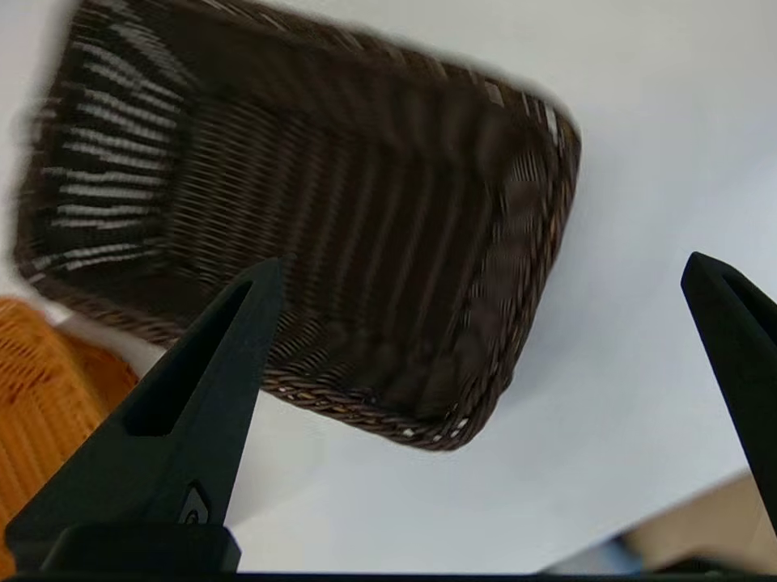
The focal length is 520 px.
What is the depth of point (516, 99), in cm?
29.8
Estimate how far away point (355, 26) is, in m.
0.406
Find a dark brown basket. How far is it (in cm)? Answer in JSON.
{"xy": [303, 234], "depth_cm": 40.1}
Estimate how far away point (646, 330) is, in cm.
39.5
